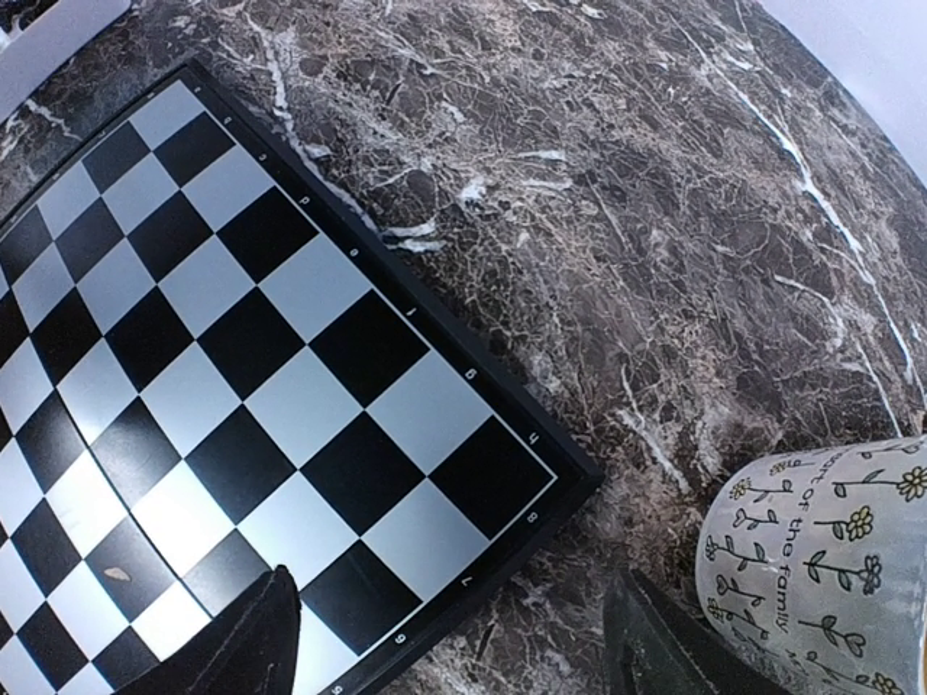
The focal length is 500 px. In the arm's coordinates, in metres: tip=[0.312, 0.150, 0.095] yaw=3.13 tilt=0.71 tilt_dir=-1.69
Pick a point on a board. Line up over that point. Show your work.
Board: pixel (239, 397)
Where the gripper would land: (434, 552)
Error right in the picture ≈ -0.071 m
Error up in the picture ≈ 0.052 m
Picture right, in the arm's axes = (cos(yaw), sin(yaw)) = (cos(3.13), sin(3.13)) = (-1.000, 0.012)
Picture up, in the arm's axes = (-sin(yaw), cos(yaw)) = (-0.012, -1.000)
Move = error right × picture right + error up × picture up = -0.071 × (-1.000, 0.012) + 0.052 × (-0.012, -1.000) = (0.070, -0.053) m
Goal = tip + move = (0.312, 0.150) + (0.070, -0.053) = (0.382, 0.097) m
Distance to move = √(0.070² + (-0.053)²) = 0.088 m
Lined up before the move (within 0.02 m)? 0.088 ≥ 0.02, so no
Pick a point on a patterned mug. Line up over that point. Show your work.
Patterned mug: pixel (813, 561)
Where the gripper would land: (434, 552)
Error right in the picture ≈ 0.106 m
Error up in the picture ≈ -0.006 m
Picture right, in the arm's axes = (cos(yaw), sin(yaw)) = (cos(3.13), sin(3.13)) = (-1.000, 0.012)
Picture up, in the arm's axes = (-sin(yaw), cos(yaw)) = (-0.012, -1.000)
Move = error right × picture right + error up × picture up = 0.106 × (-1.000, 0.012) + (-0.006) × (-0.012, -1.000) = (-0.106, 0.007) m
Goal = tip + move = (0.312, 0.150) + (-0.106, 0.007) = (0.206, 0.157) m
Distance to move = √((-0.106)² + 0.007²) = 0.106 m
Lined up before the move (within 0.02 m)? 0.106 ≥ 0.02, so no
